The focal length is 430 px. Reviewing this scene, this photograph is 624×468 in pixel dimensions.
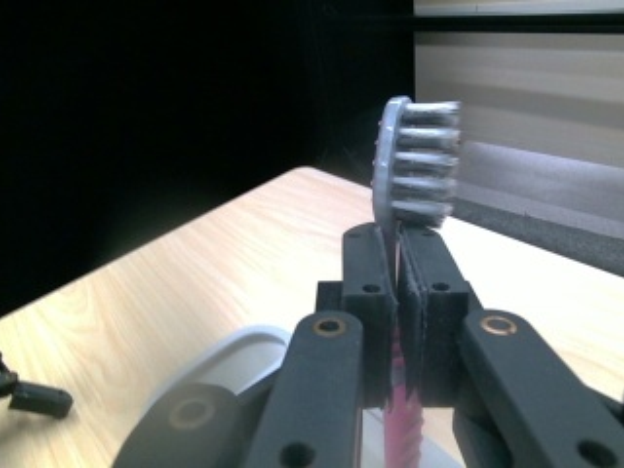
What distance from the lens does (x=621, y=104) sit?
110.9cm

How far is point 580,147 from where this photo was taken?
1.254m

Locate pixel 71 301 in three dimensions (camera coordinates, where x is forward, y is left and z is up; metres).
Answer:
(0.489, 0.263, -0.074)

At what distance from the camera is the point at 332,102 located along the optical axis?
137.1 centimetres

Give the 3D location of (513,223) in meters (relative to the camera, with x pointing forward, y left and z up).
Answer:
(1.518, -0.754, 0.040)

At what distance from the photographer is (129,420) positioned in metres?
0.335

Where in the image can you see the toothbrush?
[420,160]

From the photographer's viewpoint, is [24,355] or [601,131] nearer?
[24,355]

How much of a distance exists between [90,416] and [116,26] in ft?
3.255

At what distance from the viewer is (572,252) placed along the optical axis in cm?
131.9

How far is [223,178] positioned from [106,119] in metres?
0.363

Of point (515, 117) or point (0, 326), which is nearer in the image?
point (0, 326)

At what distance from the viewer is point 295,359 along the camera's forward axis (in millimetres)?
63

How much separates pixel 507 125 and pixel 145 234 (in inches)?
48.23

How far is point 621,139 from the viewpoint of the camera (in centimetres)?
115.1

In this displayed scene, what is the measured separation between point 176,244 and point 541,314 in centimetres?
41.7

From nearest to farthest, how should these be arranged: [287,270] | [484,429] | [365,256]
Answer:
[484,429] < [365,256] < [287,270]

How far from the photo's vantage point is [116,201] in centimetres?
116.1
